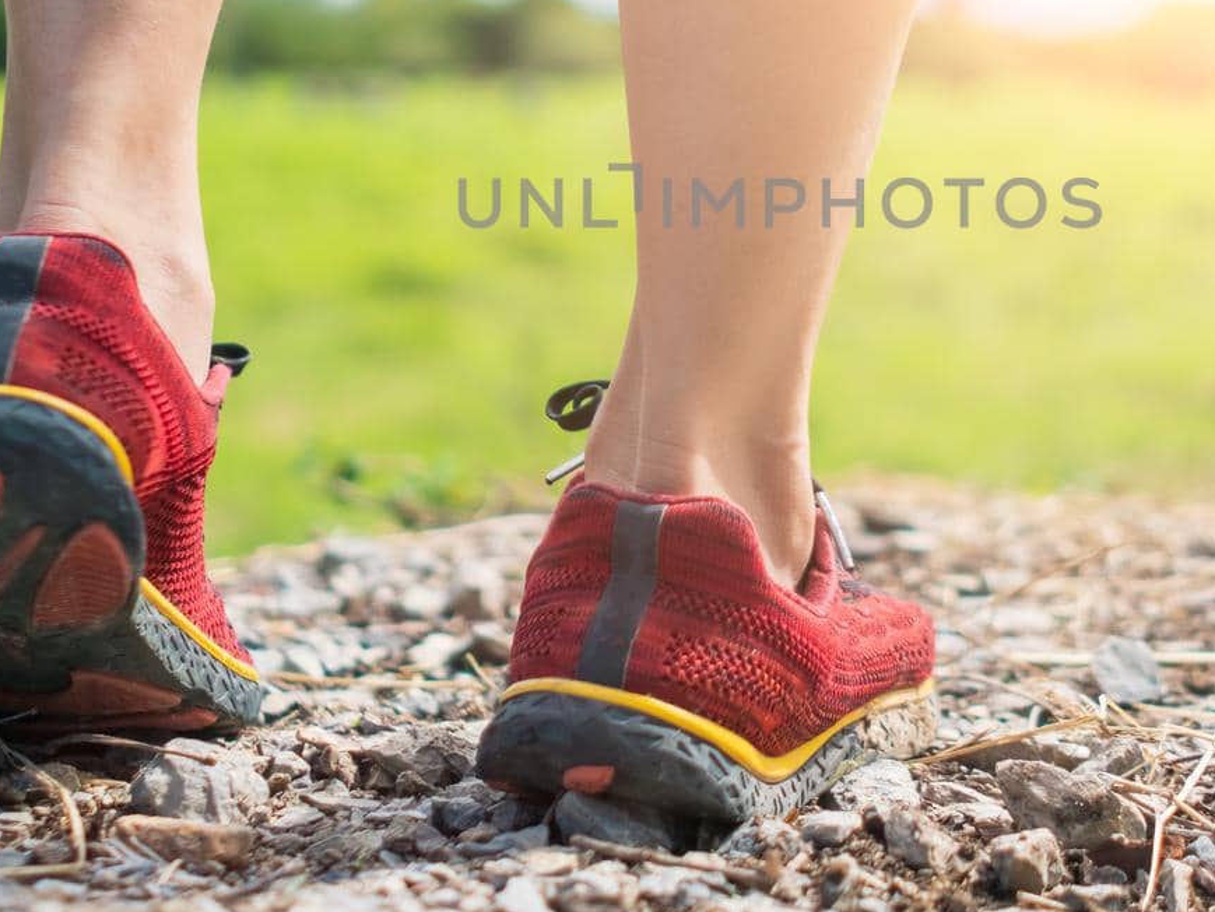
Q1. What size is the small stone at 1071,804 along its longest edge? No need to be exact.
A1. Around 57 millimeters, longest side.

